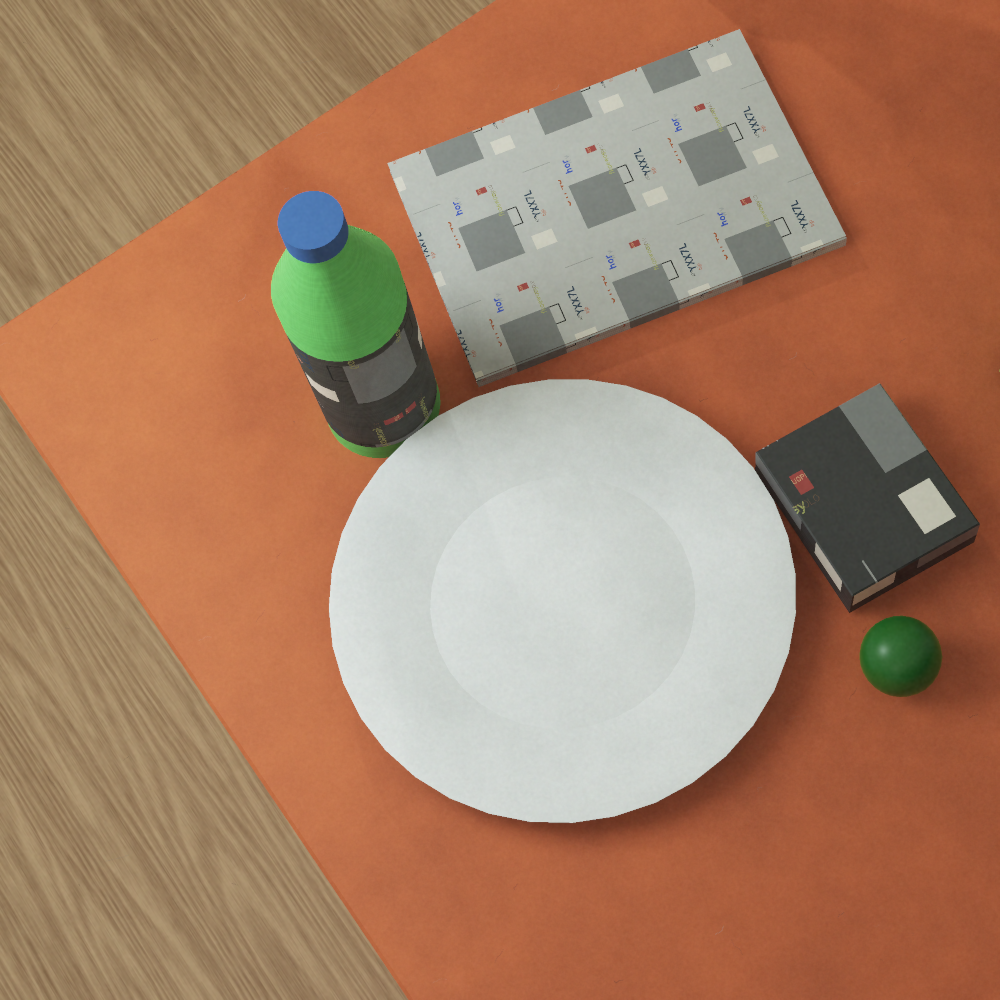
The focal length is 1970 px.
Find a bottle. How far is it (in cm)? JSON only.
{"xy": [352, 327], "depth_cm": 92.2}
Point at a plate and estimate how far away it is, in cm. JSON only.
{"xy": [562, 600], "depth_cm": 101.2}
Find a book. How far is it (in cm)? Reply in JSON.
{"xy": [614, 206], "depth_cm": 108.7}
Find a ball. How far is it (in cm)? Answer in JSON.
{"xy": [900, 656], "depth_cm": 94.6}
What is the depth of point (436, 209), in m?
1.099
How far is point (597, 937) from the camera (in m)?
0.951
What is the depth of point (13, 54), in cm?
220.1
